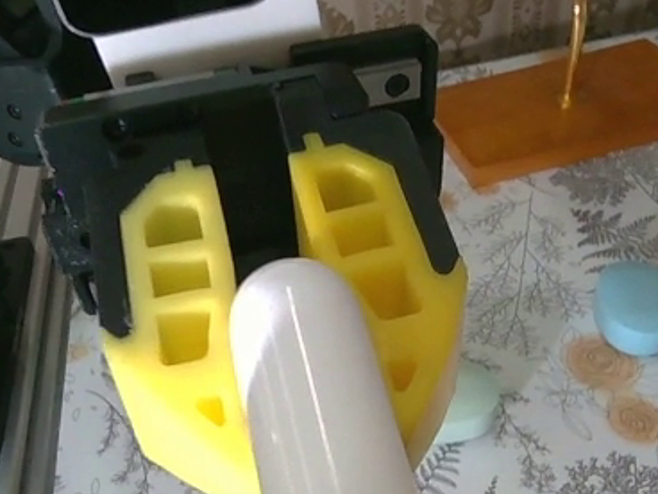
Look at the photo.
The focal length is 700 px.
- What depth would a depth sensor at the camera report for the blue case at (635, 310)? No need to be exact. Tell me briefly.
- I'd say 403 mm.
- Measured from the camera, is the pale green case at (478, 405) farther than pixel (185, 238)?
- Yep.
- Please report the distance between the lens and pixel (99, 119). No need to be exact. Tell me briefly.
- Its depth is about 147 mm.
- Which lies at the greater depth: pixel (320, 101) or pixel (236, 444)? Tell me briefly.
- The farther one is pixel (320, 101).
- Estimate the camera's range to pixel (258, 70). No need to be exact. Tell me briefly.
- 171 mm.
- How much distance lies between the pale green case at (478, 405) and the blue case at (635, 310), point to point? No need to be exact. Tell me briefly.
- It's about 106 mm.
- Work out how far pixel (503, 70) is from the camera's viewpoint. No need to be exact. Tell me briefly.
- It's 669 mm away.
